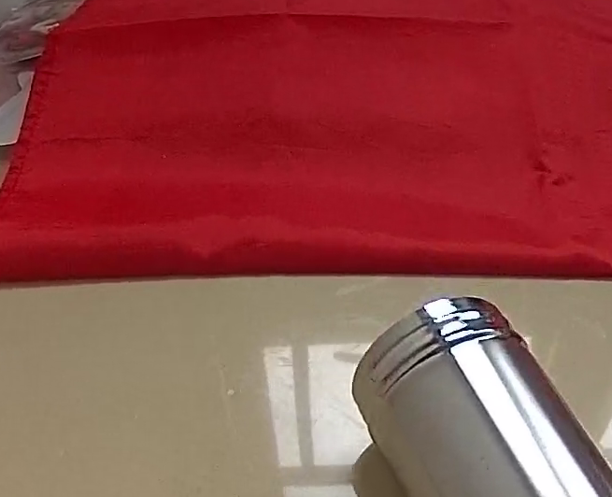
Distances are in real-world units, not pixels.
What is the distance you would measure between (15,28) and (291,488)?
0.46 m

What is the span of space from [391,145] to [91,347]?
0.643ft

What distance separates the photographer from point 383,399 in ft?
0.75

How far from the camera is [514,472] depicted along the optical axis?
18.7 cm

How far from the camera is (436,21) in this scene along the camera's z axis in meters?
0.44

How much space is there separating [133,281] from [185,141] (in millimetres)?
99

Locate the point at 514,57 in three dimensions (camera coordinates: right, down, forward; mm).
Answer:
(130, -128, 431)

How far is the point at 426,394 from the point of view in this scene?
21.5cm

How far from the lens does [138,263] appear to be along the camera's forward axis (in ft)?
1.11

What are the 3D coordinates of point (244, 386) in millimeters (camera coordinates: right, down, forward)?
(-26, 56, 287)

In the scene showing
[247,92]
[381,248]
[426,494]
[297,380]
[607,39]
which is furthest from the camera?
[607,39]

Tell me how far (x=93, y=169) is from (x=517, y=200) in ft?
0.77

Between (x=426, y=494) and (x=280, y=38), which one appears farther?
(x=280, y=38)

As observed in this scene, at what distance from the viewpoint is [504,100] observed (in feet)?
1.35

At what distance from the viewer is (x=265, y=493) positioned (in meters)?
0.25

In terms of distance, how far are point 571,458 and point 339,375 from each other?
0.12 metres

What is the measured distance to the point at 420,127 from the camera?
39.8 centimetres

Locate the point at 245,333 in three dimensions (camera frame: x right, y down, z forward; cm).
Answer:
(-2.7, 3.7, 30.9)

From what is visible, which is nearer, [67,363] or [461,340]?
[461,340]

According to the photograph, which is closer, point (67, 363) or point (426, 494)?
point (426, 494)

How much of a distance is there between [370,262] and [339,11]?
19.8cm

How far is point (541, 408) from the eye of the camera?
202mm

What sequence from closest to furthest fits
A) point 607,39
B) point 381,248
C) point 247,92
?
point 381,248
point 247,92
point 607,39
